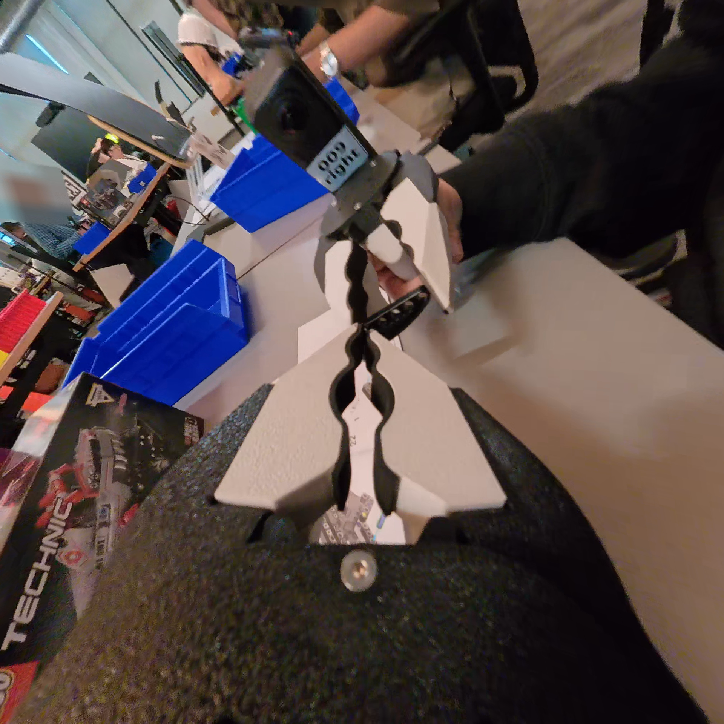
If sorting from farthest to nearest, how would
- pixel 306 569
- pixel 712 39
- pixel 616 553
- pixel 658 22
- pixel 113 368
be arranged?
pixel 658 22, pixel 113 368, pixel 712 39, pixel 616 553, pixel 306 569

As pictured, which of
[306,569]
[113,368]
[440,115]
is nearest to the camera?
[306,569]

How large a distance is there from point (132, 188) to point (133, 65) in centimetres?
323.5

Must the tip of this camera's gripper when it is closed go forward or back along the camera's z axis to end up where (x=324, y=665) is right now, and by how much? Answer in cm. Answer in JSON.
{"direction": "back", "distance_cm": 11.2}

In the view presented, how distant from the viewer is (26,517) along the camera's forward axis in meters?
0.214

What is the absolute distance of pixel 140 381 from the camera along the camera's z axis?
1.364ft

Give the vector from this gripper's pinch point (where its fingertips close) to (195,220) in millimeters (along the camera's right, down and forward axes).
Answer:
(-568, -469, 884)

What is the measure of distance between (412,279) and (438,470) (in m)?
0.191

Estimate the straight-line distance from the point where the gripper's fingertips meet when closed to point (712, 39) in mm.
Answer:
299

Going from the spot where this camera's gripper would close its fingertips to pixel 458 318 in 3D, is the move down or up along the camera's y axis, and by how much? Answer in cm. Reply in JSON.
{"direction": "up", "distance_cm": 2.5}

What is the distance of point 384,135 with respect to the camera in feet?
1.901

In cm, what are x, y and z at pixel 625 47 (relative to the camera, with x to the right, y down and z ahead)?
(123.5, -147.5, 142.4)

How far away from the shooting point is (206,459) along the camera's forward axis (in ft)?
0.239

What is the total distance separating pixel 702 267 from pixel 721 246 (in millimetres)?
26

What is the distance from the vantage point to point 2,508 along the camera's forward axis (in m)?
0.231

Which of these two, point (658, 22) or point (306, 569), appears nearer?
point (306, 569)

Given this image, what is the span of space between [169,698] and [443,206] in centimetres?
24.5

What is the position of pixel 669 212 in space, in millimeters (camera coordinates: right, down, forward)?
(247, -120, 243)

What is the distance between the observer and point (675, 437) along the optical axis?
0.539 feet

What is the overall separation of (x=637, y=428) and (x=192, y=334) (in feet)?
1.465

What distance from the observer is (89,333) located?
4.238 metres

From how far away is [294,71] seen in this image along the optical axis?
0.552 ft

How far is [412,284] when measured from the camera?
239 mm

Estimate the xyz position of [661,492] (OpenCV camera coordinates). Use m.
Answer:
(0.154, 0.067, 0.157)

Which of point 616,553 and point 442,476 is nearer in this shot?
point 442,476

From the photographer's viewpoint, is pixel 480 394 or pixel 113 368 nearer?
pixel 480 394

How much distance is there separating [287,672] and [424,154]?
1.821ft
